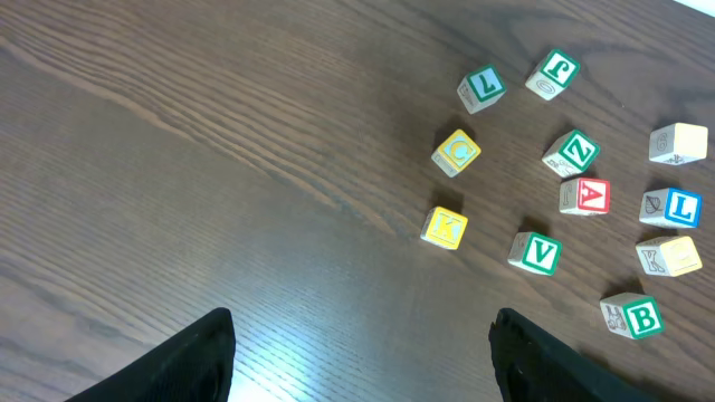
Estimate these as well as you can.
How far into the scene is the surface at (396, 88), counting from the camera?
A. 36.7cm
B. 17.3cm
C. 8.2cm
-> A
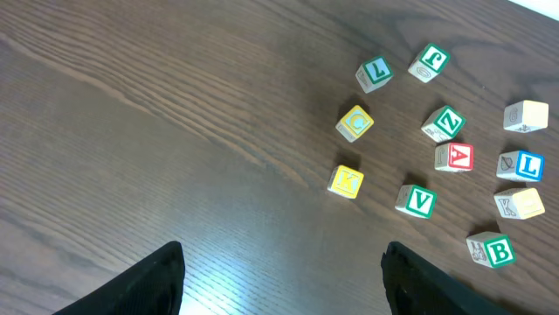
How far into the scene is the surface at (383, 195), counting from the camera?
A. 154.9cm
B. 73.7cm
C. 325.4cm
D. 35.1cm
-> D
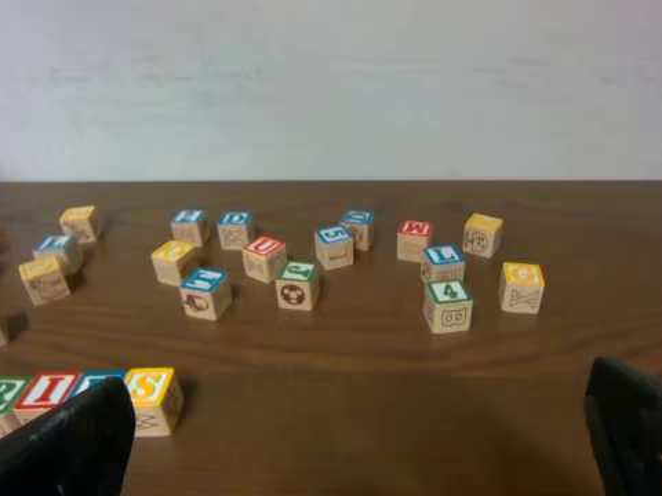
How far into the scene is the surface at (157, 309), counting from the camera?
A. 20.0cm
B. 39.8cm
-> B
